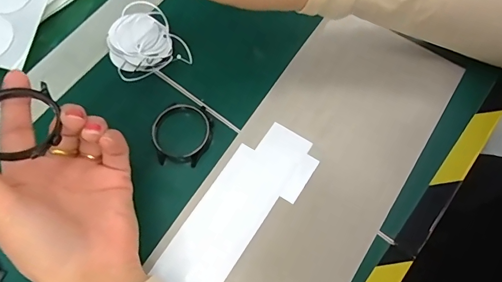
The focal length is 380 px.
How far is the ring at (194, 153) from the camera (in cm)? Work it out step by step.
Edge pixels: (182, 103), (182, 164)
True size ≈ 4.7 cm
Apparent size = 164 − 103 = 61 px
Depth = focal length × true size / apparent size = 380 × 4.7 / 61 = 29.3 cm
